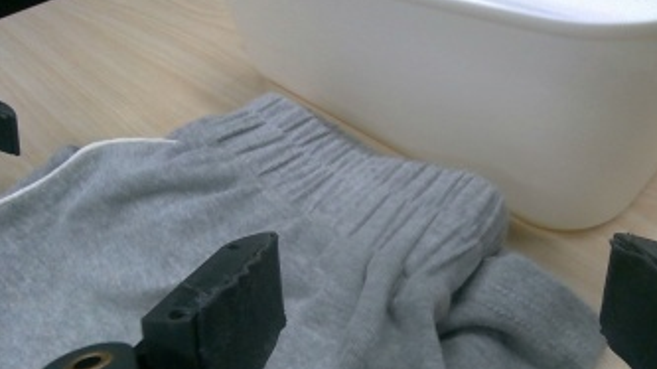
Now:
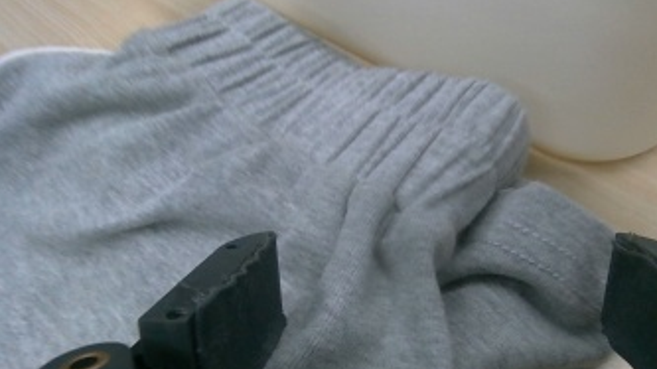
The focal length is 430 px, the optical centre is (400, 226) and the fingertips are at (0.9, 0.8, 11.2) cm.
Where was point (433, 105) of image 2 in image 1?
[432, 191]
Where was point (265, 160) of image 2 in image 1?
[297, 232]
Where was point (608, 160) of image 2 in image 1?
[577, 229]
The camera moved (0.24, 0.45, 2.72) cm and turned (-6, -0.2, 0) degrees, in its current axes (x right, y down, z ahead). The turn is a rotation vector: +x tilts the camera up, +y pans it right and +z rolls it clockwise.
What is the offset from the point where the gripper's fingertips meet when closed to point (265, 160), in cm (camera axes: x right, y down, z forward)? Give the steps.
Same point in image 1: (297, 232)
Lens distortion: small
Without the rotation = (297, 232) rotated by (6, 0.2, 0) degrees = (298, 187)
Parallax in x = 298 − 265 = 33 px
Pixels from centre = 298 − 400 = -102 px
Depth = (focal length × move right − pixels from centre × move ahead) ÷ parallax = (430 × 0.24 − (-102) × 2.72) ÷ 33 = (103.2 − (-277.44)) ÷ 33 = 380.64 ÷ 33 = 11.5 cm
Right of the camera = (x − centre x) × depth ÷ focal length = (265 − 400) × 11.5 ÷ 430 = -3.6 cm
Down from the camera = (y − centre y) × depth ÷ focal length = (160 − 226) × 11.5 ÷ 430 = -1.8 cm
From the fingertips = (right, down, depth) − fingertips = (-3.6, -1.8, 11.5) − (0.9, 0.8, 11.2) = (-4.5, -2.6, 0.3) cm
If I closed now, would that point be between the fingertips? no
